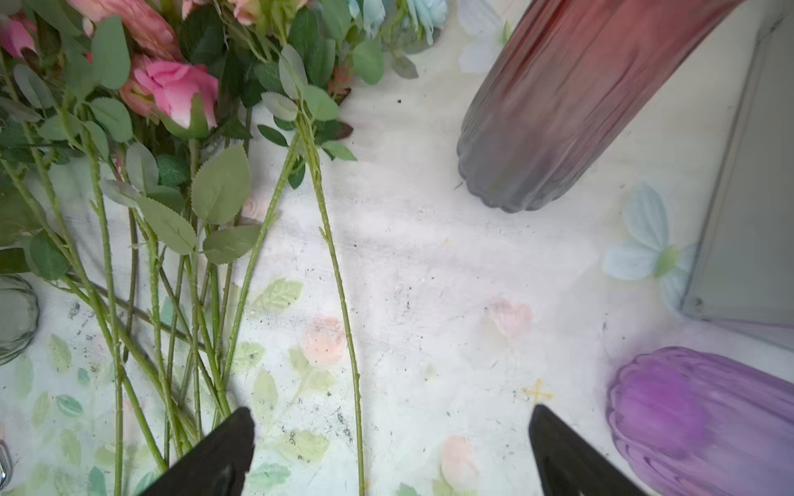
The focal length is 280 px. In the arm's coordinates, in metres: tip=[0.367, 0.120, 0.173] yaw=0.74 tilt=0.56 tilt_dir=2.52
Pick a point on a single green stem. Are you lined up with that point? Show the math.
Single green stem: at (343, 301)
Where the gripper would land: (414, 330)
Error right in the picture ≈ -0.065 m
Error up in the picture ≈ 0.027 m
Picture right, in the arm's axes = (cos(yaw), sin(yaw)) = (cos(0.74), sin(0.74)) = (0.738, 0.674)
Picture up, in the arm's axes = (-sin(yaw), cos(yaw)) = (-0.674, 0.738)
Move = error right * picture right + error up * picture up = -0.065 * (0.738, 0.674) + 0.027 * (-0.674, 0.738) = (-0.066, -0.024) m
New position = tip + move = (0.367, 0.120) + (-0.066, -0.024) = (0.301, 0.096) m
Length of the move = sqrt((-0.066)^2 + (-0.024)^2) = 0.070 m
Lined up (within 0.02 m)? 0.070 >= 0.02, so no
